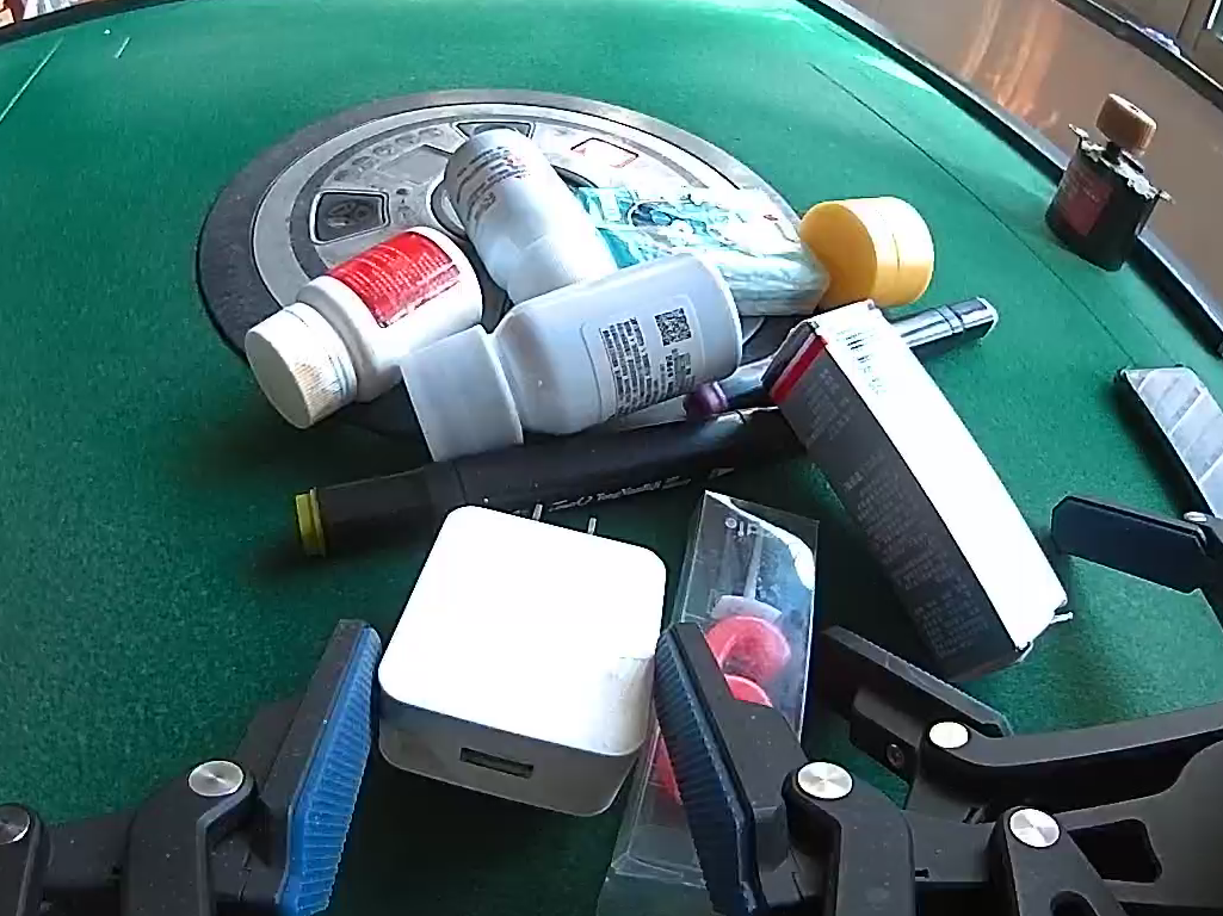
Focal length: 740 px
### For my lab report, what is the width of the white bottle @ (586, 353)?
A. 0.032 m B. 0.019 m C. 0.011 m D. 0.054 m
A

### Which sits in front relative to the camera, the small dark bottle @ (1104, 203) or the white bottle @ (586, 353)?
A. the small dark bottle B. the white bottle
B

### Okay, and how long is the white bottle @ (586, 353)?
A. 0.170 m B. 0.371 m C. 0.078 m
C

